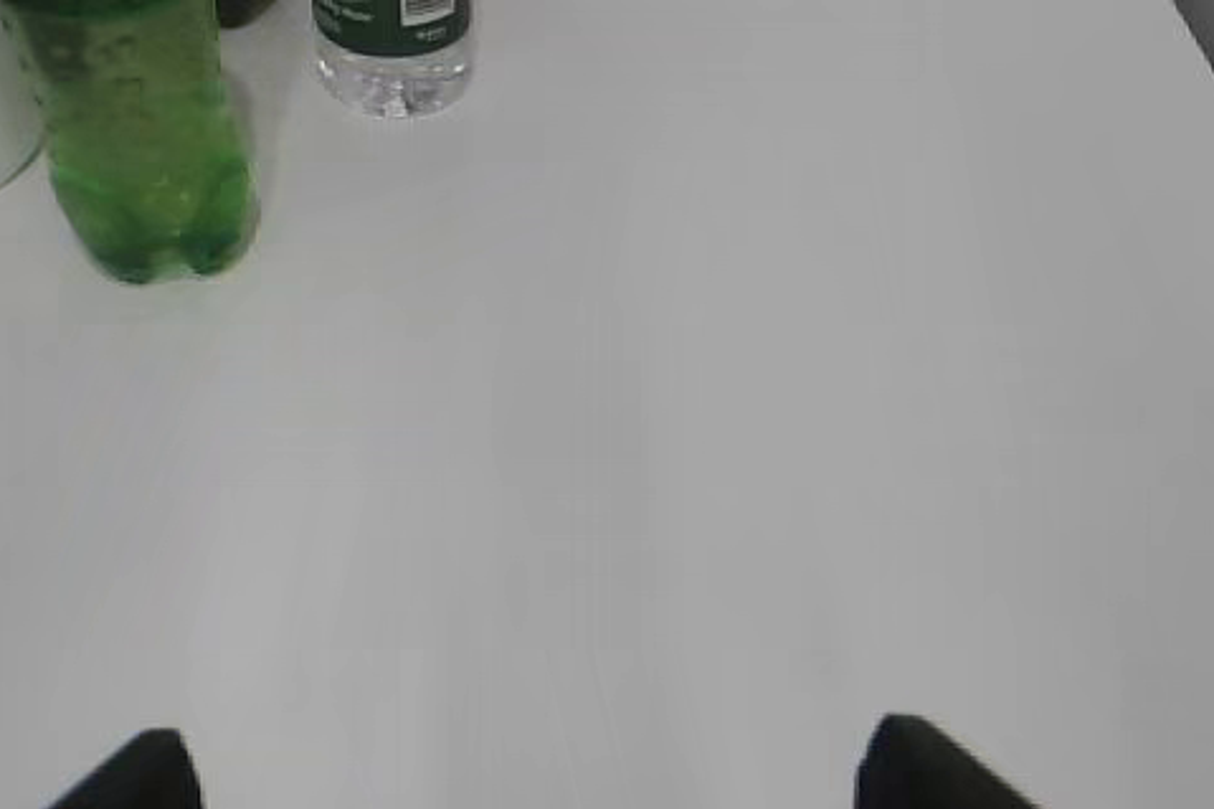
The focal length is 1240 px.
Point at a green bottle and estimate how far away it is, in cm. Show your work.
Pixel: (148, 153)
Opposite edges: (49, 150), (230, 111)
Span in the image = √((230 − 49)² + (150 − 111)²) = 185 px
Real span ≈ 5.2 cm
Depth = focal length × real span ÷ span in the image = 1240 × 5.2 ÷ 185 = 34.9 cm
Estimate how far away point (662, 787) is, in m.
0.298
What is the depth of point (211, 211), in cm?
37.7
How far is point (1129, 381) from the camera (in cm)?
37.7
